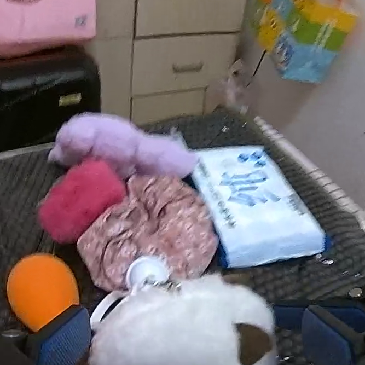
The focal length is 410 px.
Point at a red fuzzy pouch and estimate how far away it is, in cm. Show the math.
Pixel: (80, 200)
Edge pixels: (44, 229), (113, 169)
Apparent size = √((113 - 44)² + (229 - 169)²) = 91 px
Actual size ≈ 6.0 cm
Depth = focal length × actual size / apparent size = 410 × 6.0 / 91 = 27.0 cm
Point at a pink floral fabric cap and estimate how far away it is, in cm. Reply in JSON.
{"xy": [149, 235], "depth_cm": 25.5}
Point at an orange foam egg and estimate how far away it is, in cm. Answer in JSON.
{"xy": [42, 291], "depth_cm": 20.3}
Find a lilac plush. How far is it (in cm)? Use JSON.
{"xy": [127, 146], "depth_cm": 27.5}
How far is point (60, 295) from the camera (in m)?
0.207
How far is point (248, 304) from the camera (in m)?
0.183
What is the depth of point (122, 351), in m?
0.162
